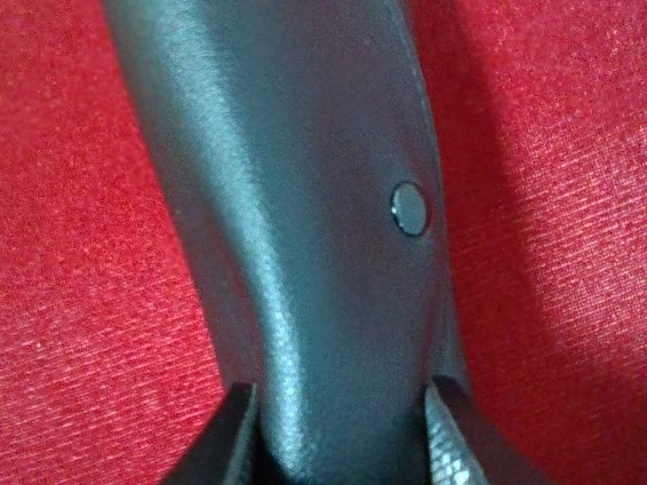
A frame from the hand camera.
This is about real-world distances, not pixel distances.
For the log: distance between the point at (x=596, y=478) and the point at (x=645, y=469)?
1.2 cm
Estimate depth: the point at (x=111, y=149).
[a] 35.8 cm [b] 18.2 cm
[b]
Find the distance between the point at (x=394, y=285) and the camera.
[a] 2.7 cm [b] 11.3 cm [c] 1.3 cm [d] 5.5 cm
[b]
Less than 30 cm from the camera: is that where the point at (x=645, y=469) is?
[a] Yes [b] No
[a]
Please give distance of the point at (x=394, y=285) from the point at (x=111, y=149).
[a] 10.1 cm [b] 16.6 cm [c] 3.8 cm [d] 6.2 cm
[a]
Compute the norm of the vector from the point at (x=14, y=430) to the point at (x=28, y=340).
2.4 cm
